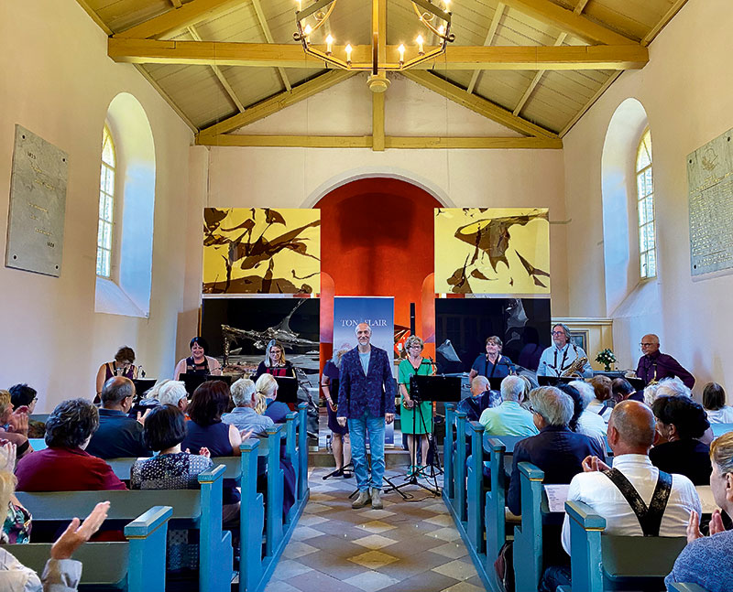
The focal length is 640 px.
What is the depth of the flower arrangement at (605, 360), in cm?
764.5
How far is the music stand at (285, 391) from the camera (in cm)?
534.0
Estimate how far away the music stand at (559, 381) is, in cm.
513.7
